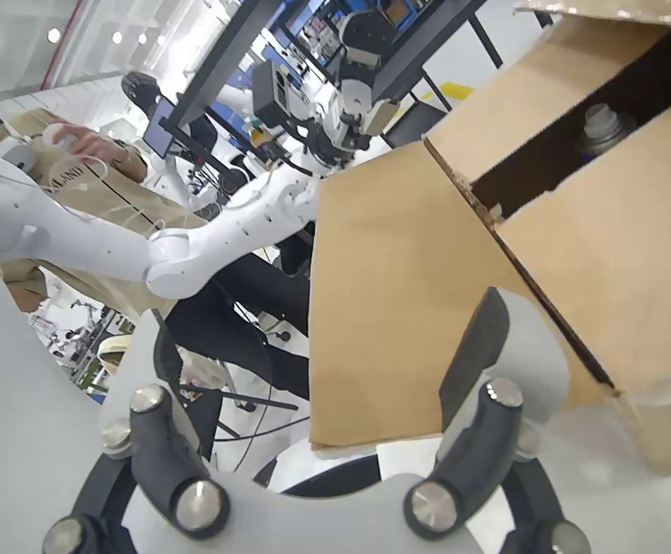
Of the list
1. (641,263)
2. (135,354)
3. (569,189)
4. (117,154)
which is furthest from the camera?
(117,154)

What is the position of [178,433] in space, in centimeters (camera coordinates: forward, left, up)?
(7.4, 3.7, -3.8)

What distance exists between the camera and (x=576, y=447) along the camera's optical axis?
23.4 centimetres

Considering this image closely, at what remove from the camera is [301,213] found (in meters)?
0.51

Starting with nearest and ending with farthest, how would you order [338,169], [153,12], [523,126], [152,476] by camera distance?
[152,476]
[523,126]
[338,169]
[153,12]

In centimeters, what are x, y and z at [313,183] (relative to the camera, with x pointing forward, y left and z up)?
(46.8, 3.4, 13.0)

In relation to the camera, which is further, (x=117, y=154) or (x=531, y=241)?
(x=117, y=154)

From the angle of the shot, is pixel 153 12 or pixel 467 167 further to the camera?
pixel 153 12

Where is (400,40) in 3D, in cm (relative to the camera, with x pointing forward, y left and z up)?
(90.2, -18.7, 68.1)

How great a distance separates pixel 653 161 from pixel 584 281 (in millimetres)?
71

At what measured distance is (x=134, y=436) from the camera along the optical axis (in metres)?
0.07

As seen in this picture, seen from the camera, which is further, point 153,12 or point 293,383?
point 153,12

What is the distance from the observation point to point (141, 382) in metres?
0.09

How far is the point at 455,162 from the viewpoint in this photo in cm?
26.3

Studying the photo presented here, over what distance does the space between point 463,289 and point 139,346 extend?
15.5 centimetres

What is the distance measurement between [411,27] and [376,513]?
113.8cm

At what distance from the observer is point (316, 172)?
450 mm

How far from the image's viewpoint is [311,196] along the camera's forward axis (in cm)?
48.3

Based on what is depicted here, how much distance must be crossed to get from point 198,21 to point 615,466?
583.6 cm

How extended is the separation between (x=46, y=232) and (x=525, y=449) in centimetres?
62.8

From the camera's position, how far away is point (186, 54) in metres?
4.46

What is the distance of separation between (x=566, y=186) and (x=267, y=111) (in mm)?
303

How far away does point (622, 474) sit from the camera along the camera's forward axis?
20.8 cm
